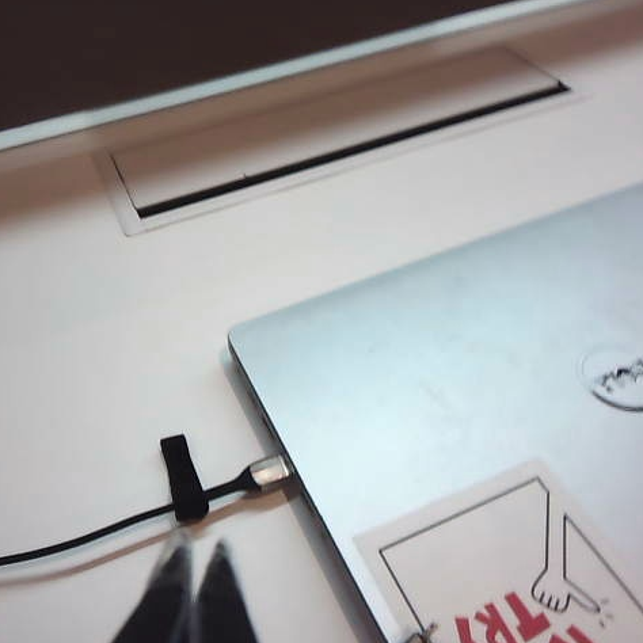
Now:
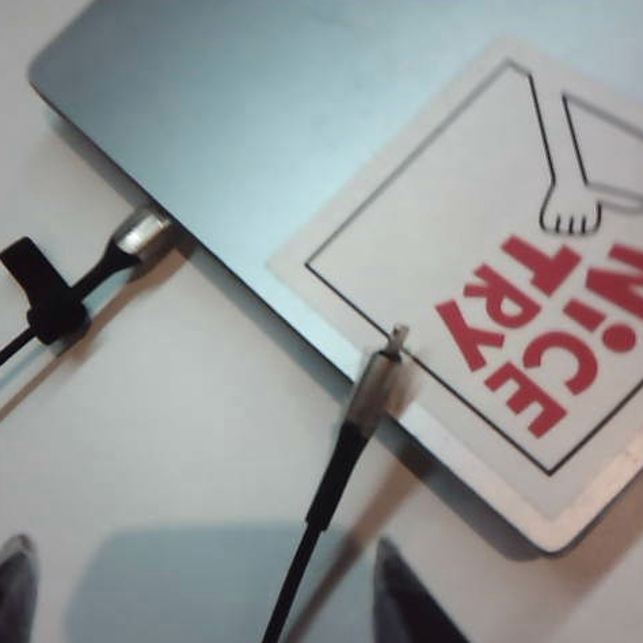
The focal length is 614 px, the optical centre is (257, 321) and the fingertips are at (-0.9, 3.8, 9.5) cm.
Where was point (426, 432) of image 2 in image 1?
out of view
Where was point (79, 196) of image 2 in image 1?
[226, 421]
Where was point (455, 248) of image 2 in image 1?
[476, 584]
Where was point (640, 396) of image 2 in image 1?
out of view
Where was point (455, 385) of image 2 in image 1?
out of view
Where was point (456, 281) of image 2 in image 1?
[472, 606]
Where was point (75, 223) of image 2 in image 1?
[217, 439]
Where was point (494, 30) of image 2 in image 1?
[534, 452]
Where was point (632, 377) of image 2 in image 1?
out of view
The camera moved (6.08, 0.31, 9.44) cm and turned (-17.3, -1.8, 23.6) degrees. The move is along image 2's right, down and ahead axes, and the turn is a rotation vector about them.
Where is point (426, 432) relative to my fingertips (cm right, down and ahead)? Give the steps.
In image 1: out of view, so can't triangulate
Depth ≈ 13.9 cm
Right of the camera = (x - centre x) * depth / focal length = (426 - 257) * 13.9 / 614 = 3.8 cm
Down from the camera = (y - centre y) * depth / focal length = (432 - 321) * 13.9 / 614 = 2.5 cm
Offset = (right, down, depth) - fingertips = (3.8, 2.5, 13.9) - (-0.9, 3.8, 9.5) = (4.7, -1.3, 4.4) cm
Between the fingers? no
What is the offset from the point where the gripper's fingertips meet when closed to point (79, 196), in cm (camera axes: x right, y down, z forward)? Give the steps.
In image 1: (226, 421)
Lens distortion: small
Corrected for the turn = (226, 421) rotated by (17.3, 1.8, -23.6) degrees = (250, 239)
Shift in x = 250 - 79 = 171 px
Pixels from centre = 250 - 257 = -7 px
Depth = (focal length * move right - pixels from centre * move ahead) / shift = (614 * 6.08 - (-7) * 9.44) / 171 = (3733.12 - (-66.08)) / 171 = 3799.2 / 171 = 22.2 cm
Right of the camera = (x - centre x) * depth / focal length = (79 - 257) * 22.2 / 614 = -6.4 cm
Down from the camera = (y - centre y) * depth / focal length = (196 - 321) * 22.2 / 614 = -4.5 cm
Offset = (right, down, depth) - fingertips = (-6.4, -4.5, 22.2) - (-0.9, 3.8, 9.5) = (-5.5, -8.3, 12.7) cm
Between the fingers? no
